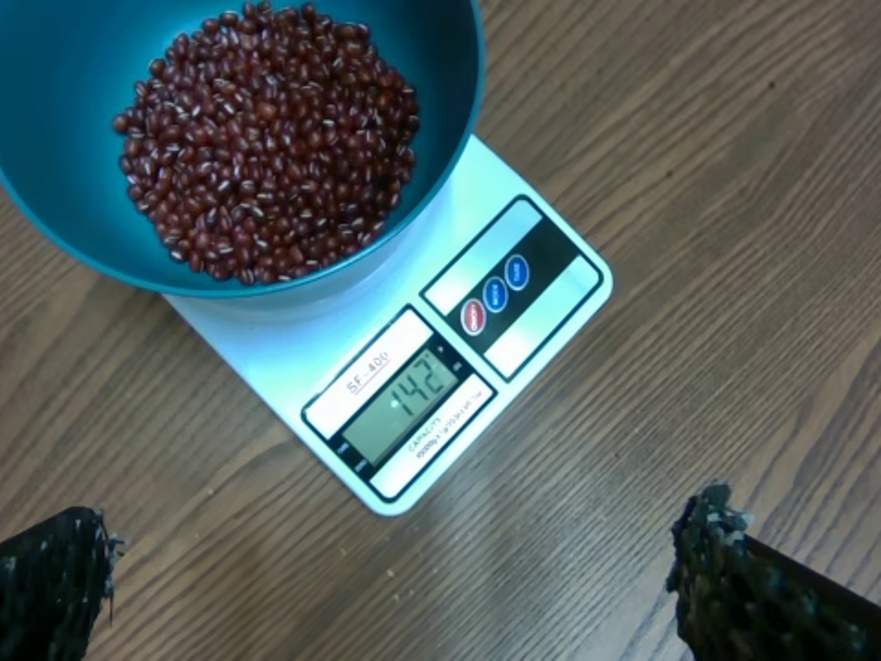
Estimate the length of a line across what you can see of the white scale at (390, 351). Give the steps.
Real span ≈ 15.1 cm
Edge pixels: (277, 414), (516, 175)
Span in the image = √((516 - 277)² + (414 - 175)²) = 338 px
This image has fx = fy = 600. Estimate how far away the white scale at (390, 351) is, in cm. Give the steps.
Depth = focal length × real span / span in the image = 600 × 15.1 / 338 = 26.8 cm
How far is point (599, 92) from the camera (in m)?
0.31
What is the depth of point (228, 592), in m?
0.26
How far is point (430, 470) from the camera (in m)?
0.26
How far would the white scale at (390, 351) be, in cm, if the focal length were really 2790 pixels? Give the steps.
Depth = focal length × real span / span in the image = 2790 × 15.1 / 338 = 124.6 cm
